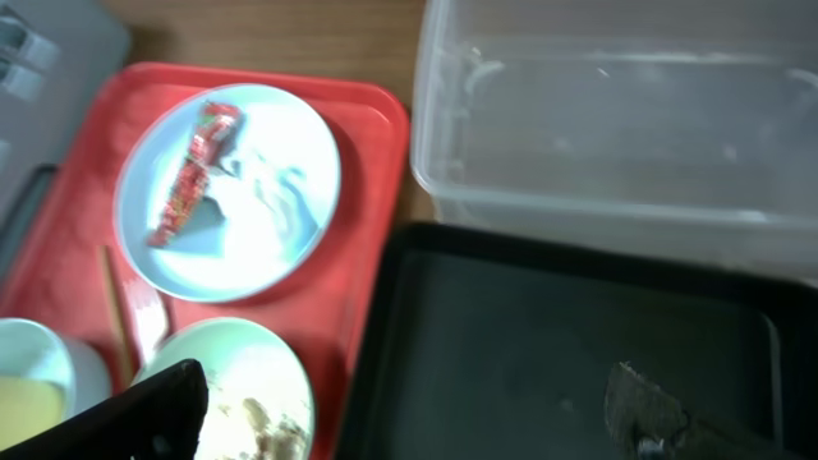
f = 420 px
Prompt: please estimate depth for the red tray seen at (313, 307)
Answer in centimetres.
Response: 30.7 cm, roughly.

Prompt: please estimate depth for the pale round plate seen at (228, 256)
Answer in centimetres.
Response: 32.2 cm, roughly.

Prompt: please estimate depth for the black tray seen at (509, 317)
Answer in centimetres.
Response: 28.7 cm, roughly.

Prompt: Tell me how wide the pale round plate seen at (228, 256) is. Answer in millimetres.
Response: 183 mm

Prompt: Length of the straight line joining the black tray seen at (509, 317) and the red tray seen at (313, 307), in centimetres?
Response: I get 14.1 cm.

